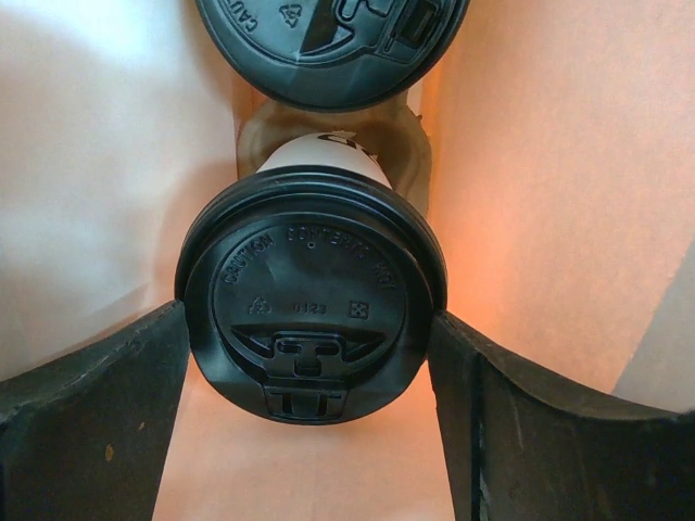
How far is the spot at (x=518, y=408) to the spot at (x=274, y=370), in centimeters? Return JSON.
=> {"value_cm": 8.8}
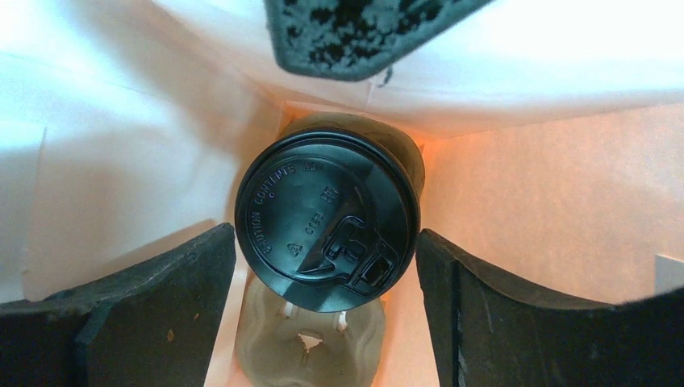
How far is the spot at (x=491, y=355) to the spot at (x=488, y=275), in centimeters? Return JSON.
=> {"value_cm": 2.2}
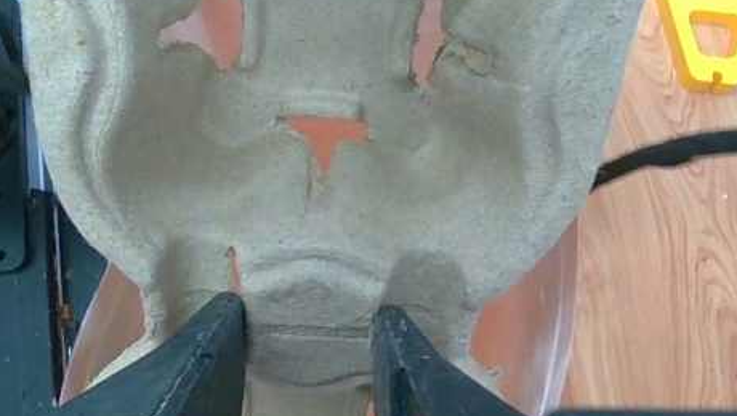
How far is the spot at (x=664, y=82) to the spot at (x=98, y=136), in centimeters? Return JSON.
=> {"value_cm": 43.3}
